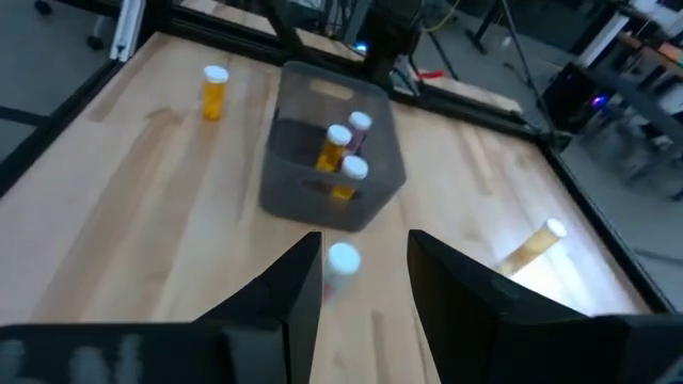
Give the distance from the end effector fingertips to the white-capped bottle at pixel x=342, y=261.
Approx. 16.4 cm
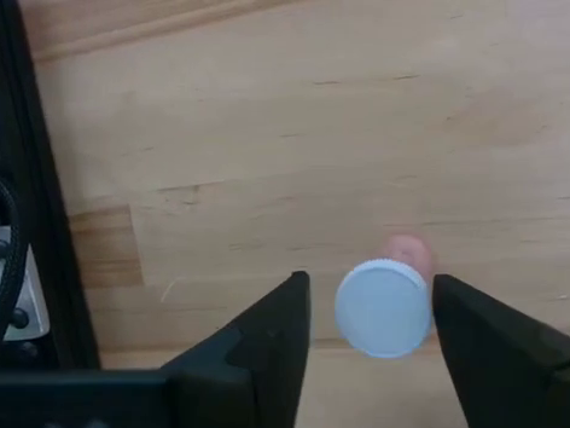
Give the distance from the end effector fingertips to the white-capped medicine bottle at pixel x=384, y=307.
Approx. 0.6 cm
